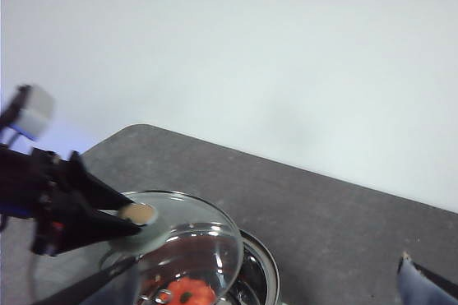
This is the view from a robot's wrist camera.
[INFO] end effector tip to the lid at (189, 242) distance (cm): 44.8
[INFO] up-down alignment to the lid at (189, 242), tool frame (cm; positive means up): -19.8
